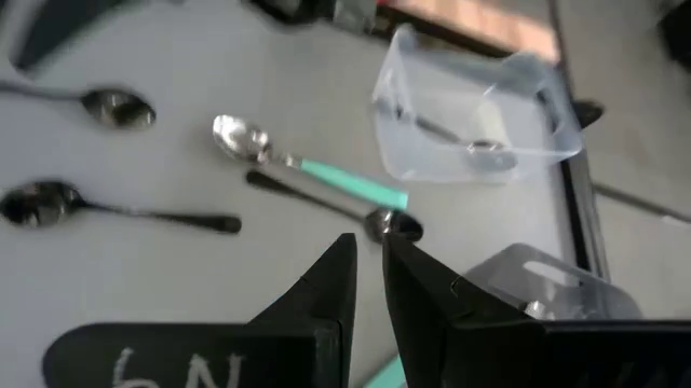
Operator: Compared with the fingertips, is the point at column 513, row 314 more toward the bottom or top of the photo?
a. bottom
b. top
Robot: a
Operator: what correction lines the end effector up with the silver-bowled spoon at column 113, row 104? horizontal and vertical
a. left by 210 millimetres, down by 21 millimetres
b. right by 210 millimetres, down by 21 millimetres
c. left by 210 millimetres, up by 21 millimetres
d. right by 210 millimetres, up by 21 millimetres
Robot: c
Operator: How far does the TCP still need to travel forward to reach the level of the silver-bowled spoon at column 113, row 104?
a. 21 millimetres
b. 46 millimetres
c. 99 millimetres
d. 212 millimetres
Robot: d
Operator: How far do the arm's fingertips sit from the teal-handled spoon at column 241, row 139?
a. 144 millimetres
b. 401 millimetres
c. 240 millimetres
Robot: c
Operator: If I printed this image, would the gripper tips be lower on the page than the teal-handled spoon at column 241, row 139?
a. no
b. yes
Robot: b
